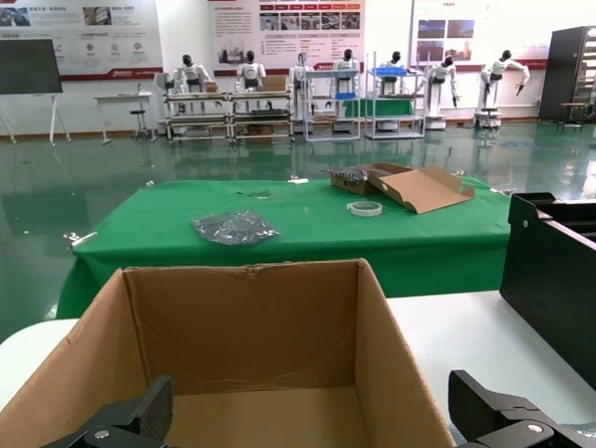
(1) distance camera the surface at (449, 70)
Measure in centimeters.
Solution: around 659.2 centimeters
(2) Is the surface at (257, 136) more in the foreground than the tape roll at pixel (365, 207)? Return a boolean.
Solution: false
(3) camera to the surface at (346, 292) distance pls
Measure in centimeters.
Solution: around 39.7 centimeters
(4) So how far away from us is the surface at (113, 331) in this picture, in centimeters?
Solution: around 35.2 centimeters
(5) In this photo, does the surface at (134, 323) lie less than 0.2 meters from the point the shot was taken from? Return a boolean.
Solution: false
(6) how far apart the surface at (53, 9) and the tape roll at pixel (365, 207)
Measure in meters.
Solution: around 7.311 meters
